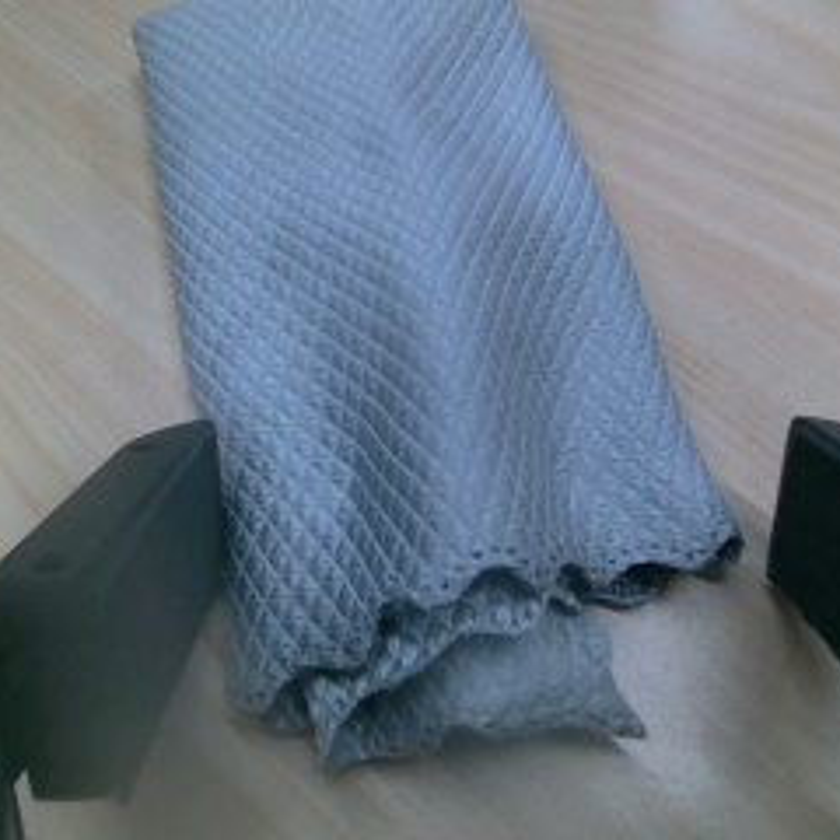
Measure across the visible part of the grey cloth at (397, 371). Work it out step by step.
Physical size ≈ 6.7 cm
Endpoints: (194, 401), (651, 334)
Size in the image = sqrt((651 - 194)^2 + (401 - 334)^2) = 462 px
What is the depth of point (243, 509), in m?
0.10
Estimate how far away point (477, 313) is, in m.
0.10
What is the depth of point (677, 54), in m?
0.16
